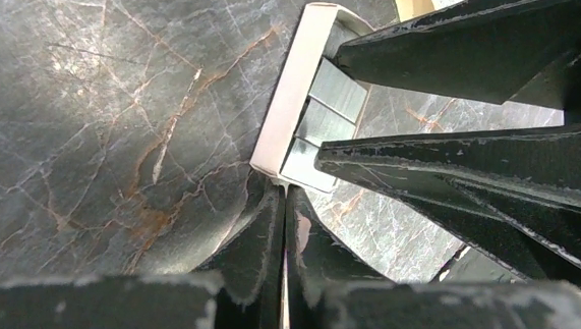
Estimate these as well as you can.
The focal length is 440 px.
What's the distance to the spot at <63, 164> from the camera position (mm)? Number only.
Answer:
102
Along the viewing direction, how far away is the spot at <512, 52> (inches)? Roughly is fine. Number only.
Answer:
5
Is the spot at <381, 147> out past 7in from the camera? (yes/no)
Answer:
No
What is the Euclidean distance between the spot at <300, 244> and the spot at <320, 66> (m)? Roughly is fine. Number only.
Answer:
0.06
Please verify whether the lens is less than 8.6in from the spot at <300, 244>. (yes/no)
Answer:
Yes
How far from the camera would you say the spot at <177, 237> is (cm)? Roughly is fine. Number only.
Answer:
13
